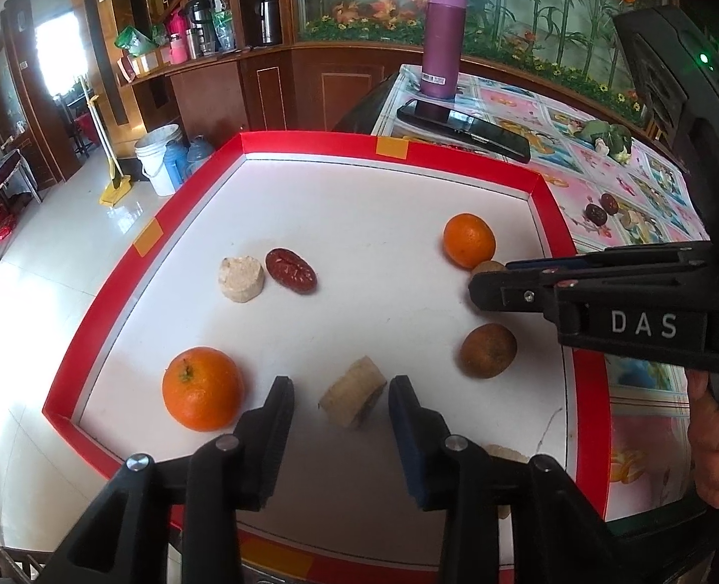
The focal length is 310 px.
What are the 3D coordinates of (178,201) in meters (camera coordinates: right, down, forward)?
(-0.124, -0.064, 0.178)

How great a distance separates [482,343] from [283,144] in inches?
8.68

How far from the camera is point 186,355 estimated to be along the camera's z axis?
0.104 metres

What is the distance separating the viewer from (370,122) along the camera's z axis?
0.310m

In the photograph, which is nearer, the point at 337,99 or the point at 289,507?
the point at 289,507

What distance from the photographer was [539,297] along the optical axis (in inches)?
4.16

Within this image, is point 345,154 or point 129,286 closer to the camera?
point 129,286

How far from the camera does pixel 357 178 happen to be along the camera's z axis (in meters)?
0.227

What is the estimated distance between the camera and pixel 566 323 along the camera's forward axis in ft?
0.233

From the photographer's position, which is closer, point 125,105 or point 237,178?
point 237,178

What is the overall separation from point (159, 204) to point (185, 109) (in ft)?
1.935

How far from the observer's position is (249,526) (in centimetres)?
9.0

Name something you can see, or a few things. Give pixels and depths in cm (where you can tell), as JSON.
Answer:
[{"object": "red date", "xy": [291, 277], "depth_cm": 14.9}, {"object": "beige chunk", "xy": [352, 398], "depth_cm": 10.6}, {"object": "red-rimmed white tray", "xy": [95, 346], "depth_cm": 12.1}, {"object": "orange", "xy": [203, 388], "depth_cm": 9.7}, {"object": "white bucket", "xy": [158, 154], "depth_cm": 125.4}, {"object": "purple bottle", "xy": [440, 42]}]

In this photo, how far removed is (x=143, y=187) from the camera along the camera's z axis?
1.593 meters

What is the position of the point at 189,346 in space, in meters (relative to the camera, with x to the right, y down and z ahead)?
(-0.086, 0.027, 0.136)

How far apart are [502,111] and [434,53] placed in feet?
0.511

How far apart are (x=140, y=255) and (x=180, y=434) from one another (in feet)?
0.365

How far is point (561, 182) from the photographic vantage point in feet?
0.937
